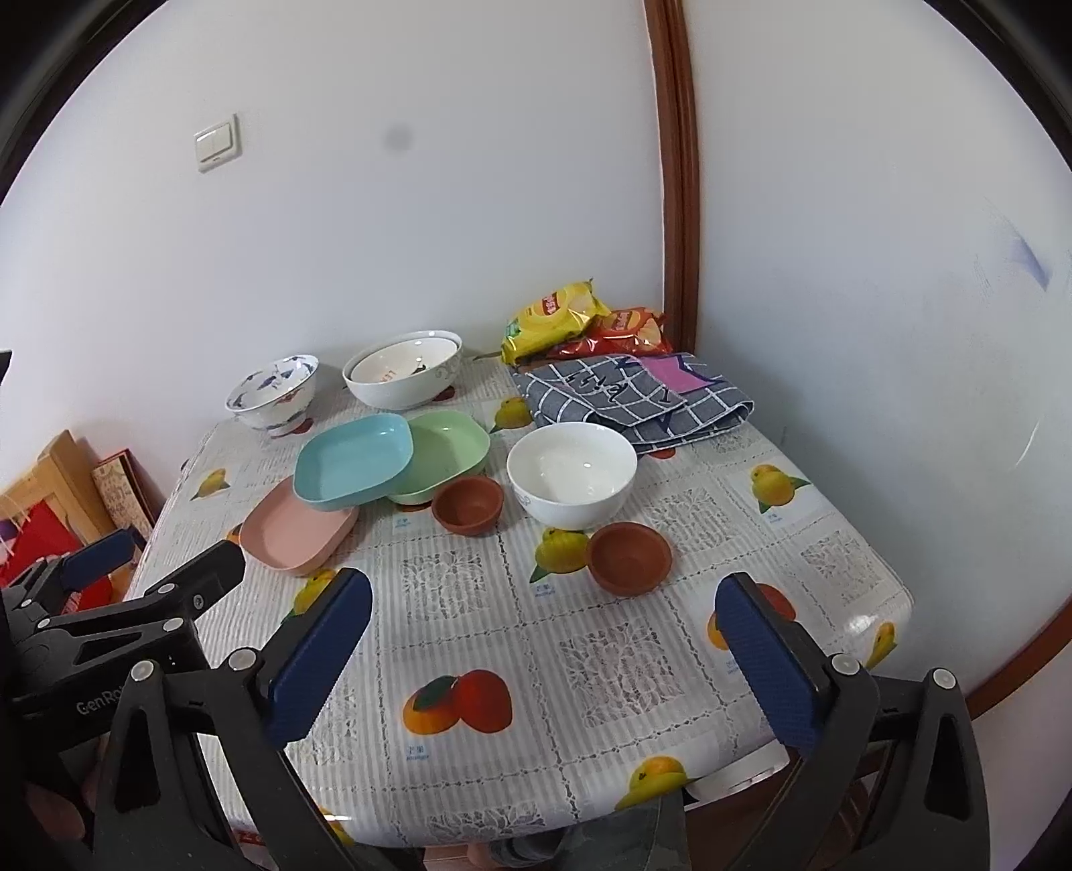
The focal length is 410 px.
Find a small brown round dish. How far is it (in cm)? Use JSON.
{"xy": [630, 561], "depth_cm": 34.4}
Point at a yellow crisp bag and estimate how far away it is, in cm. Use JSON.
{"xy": [560, 315], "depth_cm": 61.7}
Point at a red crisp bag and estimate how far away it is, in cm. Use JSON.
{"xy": [627, 331], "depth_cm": 62.2}
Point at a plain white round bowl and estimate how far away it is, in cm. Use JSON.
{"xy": [571, 473], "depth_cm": 43.3}
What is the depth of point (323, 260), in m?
0.581
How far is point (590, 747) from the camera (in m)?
0.233
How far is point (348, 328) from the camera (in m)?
0.660
